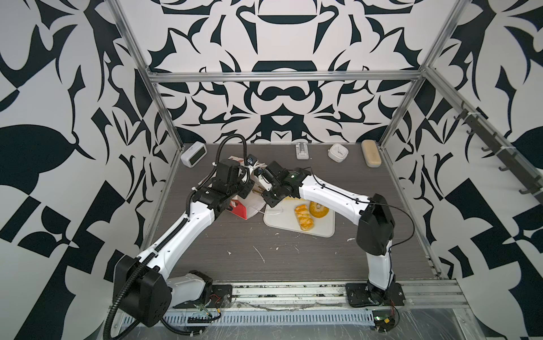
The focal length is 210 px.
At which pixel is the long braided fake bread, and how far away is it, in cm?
(304, 217), 89.6 cm
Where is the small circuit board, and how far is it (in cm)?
(383, 318), 71.5 cm
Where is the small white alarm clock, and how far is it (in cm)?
(337, 152), 115.0 cm
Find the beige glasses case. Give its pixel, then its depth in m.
(372, 157), 1.125 m
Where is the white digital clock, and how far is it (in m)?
(193, 156), 1.087 m
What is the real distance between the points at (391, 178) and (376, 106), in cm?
37.9
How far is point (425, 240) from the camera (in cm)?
93.1
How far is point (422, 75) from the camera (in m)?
0.92
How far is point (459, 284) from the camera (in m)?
0.77
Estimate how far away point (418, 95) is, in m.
1.01
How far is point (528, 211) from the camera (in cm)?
56.2
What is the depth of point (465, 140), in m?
0.74
